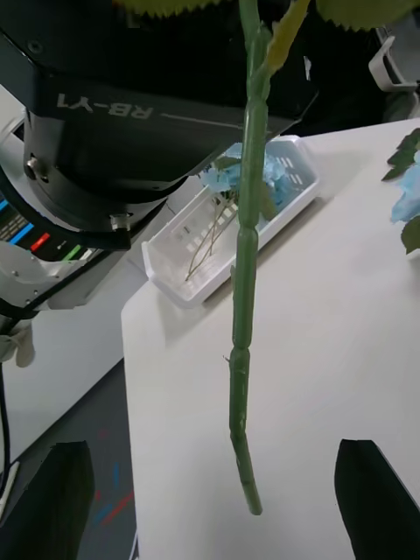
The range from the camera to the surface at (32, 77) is 10cm.
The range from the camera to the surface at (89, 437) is 237cm.
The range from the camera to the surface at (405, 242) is 37cm.
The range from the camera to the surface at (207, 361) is 53cm.
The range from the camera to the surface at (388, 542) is 8cm.
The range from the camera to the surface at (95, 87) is 11cm.
